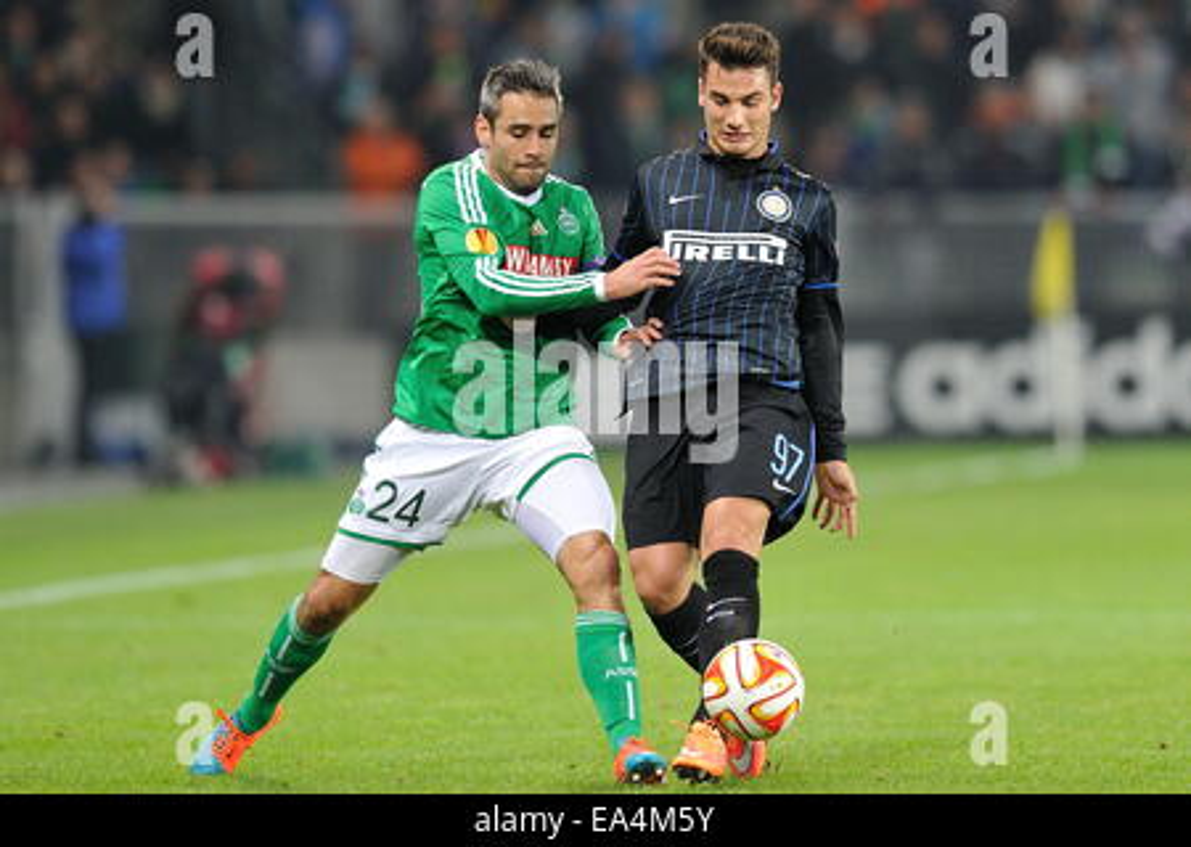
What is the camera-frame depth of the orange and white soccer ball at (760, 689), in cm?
793.0
